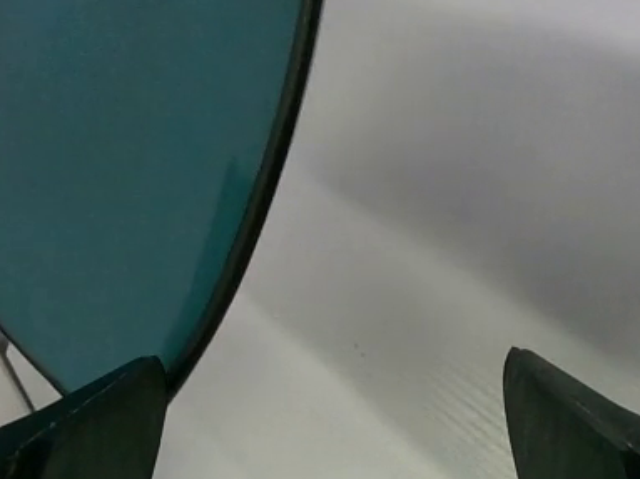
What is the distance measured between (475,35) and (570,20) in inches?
1.86

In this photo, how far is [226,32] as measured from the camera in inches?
5.19

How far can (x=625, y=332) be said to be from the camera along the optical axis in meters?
0.24

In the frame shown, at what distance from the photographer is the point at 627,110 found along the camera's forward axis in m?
0.26

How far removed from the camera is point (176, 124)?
0.479 ft

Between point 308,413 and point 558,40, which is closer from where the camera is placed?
point 558,40

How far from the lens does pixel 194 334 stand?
0.488ft

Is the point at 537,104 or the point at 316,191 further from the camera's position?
the point at 316,191

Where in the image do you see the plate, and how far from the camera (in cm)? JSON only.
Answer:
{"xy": [71, 94], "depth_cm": 17.2}

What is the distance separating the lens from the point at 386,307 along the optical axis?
0.32 metres

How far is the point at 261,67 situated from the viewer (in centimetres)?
12.7

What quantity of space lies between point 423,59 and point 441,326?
13.5 cm

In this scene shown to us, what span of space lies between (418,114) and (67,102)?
7.69 inches

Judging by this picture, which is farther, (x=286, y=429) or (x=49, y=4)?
(x=286, y=429)

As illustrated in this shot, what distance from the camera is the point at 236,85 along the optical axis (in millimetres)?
132

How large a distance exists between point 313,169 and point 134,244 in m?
0.22

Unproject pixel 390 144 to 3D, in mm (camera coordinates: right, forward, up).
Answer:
(36, 340, 48)

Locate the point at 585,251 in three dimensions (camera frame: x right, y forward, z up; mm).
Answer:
(107, 259, -5)
